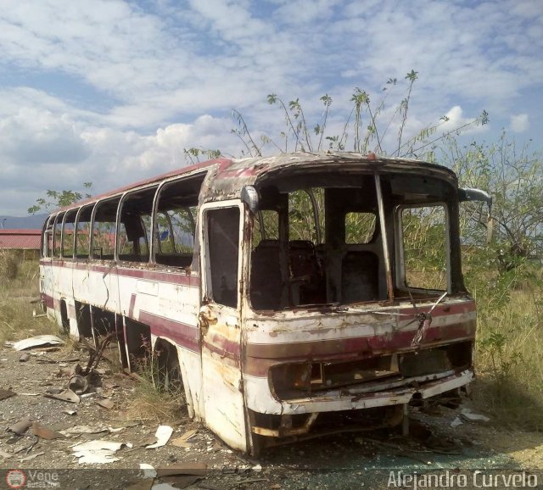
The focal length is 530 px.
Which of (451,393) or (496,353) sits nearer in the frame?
(451,393)

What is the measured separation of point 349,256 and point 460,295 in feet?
4.46

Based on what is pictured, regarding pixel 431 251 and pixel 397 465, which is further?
pixel 431 251

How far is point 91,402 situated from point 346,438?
10.3ft

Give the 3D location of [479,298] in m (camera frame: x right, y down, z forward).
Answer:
(3.20, 0.83, 8.22)

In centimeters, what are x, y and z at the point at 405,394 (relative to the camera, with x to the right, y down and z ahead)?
(103, 115, 411)

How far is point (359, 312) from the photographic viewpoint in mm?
3994

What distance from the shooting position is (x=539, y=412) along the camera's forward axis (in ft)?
17.7

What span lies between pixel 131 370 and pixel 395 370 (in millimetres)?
3743

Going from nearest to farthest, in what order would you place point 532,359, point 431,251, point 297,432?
point 297,432
point 532,359
point 431,251

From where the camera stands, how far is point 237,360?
401 centimetres

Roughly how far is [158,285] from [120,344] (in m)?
1.86

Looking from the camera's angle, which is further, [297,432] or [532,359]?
[532,359]

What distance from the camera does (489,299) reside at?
26.7 feet

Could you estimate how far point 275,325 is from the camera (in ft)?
12.5

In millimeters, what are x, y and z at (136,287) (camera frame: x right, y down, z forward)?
(-1568, 496, 6195)

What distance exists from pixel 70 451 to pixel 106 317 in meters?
3.24

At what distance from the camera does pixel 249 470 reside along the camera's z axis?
13.7 feet

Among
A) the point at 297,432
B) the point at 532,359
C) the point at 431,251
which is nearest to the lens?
the point at 297,432

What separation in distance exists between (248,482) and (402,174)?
2.71m

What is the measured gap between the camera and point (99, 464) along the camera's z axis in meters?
4.45

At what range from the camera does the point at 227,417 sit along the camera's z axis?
425 centimetres

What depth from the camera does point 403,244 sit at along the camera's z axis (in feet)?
18.8
